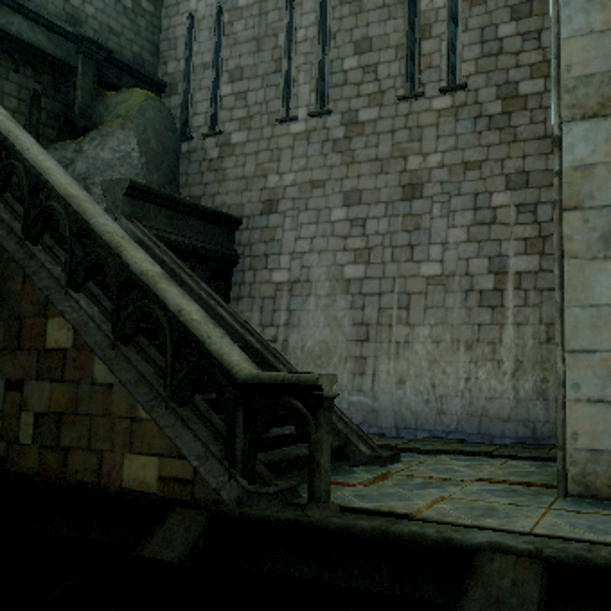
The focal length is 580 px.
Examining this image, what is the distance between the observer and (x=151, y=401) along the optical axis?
22.0 feet

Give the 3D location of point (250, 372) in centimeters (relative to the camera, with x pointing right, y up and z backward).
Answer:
(-50, -68, -594)

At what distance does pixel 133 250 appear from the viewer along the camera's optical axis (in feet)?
23.8

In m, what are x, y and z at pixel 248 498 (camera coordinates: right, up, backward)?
(-0.51, -1.92, -5.89)

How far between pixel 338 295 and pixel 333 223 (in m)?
1.65

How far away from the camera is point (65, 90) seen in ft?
47.2

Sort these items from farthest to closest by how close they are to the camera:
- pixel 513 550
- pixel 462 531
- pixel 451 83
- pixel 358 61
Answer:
pixel 358 61, pixel 451 83, pixel 462 531, pixel 513 550

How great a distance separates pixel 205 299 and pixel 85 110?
7127 millimetres

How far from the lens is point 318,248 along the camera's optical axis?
41.6ft

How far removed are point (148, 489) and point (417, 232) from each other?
7144 mm

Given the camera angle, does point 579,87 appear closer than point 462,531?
No

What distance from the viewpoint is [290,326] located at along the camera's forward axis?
1265cm

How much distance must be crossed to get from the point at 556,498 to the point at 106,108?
13108mm

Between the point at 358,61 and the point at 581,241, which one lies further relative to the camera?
the point at 358,61

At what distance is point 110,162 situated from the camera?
1365 centimetres

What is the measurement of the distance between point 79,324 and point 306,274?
5994 millimetres

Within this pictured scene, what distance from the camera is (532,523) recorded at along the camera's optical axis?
15.8 ft

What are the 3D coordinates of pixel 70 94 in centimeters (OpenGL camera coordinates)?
(-517, 481, -1432)

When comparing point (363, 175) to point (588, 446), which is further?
point (363, 175)

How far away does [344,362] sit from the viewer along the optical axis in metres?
11.7

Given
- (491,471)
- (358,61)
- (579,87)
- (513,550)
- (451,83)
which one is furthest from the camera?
(358,61)

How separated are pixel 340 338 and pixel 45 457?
5.91m

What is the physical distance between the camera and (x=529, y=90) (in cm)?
1071
